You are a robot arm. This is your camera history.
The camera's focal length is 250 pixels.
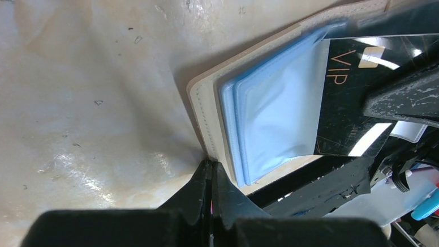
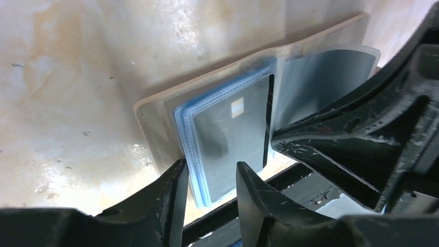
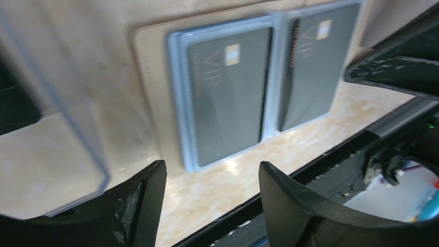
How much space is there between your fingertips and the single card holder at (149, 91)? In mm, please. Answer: 57 mm.
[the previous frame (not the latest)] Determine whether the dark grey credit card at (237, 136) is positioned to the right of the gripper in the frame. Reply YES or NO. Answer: YES.
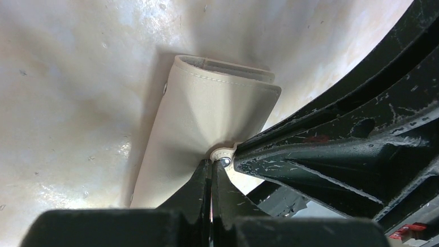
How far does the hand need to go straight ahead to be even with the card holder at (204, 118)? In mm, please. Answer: Looks like 9 mm.
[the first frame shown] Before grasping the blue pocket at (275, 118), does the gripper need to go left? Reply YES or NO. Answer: NO.
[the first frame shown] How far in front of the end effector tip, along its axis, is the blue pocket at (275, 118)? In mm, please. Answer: 15 mm forward.
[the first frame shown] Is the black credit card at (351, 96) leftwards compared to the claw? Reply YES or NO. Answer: NO.
